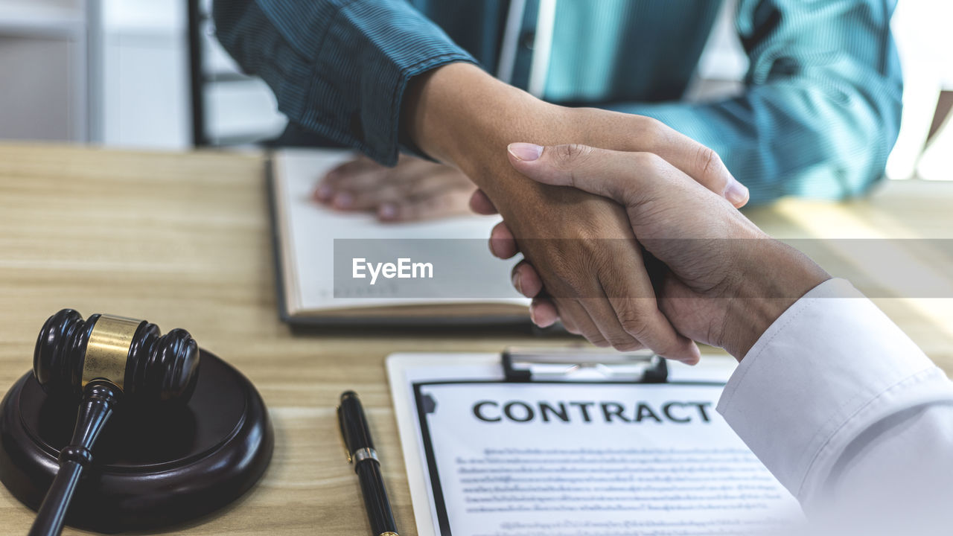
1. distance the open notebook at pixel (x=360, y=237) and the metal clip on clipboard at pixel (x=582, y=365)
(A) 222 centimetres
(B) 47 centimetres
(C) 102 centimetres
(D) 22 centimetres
D
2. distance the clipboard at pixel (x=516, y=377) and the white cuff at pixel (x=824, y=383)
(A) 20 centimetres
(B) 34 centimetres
A
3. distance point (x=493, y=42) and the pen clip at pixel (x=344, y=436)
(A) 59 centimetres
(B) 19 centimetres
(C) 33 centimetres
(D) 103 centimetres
A
